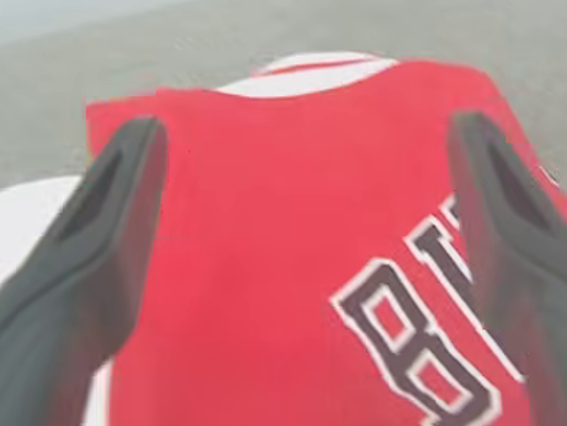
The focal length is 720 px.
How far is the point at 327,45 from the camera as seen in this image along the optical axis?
15.43 inches

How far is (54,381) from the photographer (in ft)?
0.240

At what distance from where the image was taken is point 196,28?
0.413 meters

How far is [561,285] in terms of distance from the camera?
0.075 meters

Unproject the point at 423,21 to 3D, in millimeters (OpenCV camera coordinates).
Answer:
(85, -115, 417)

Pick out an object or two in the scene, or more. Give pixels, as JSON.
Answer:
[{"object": "garment", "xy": [284, 311]}]

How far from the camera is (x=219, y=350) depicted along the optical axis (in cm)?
21.2

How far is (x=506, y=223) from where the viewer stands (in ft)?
0.272

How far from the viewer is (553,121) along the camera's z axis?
1.131ft

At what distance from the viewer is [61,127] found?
1.104 feet
